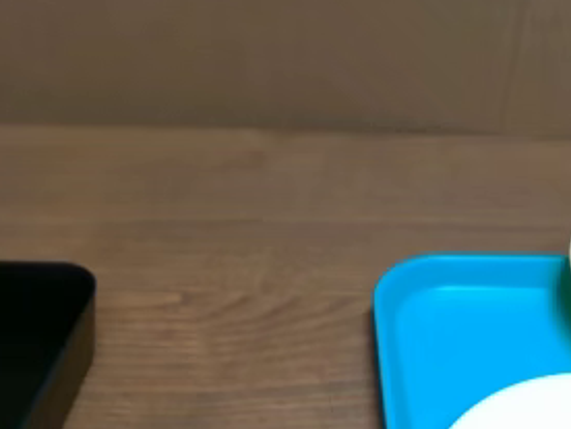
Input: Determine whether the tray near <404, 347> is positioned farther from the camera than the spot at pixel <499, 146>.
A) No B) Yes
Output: A
